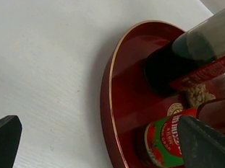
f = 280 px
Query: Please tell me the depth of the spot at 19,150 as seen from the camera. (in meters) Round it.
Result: about 0.23 meters
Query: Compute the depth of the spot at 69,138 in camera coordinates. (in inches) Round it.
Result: about 10 inches
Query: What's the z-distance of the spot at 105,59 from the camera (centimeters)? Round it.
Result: about 34 centimeters
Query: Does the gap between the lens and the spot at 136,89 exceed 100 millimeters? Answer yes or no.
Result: yes
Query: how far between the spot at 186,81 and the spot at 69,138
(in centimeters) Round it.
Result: about 16 centimeters
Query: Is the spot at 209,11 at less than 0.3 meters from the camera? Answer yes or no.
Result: no
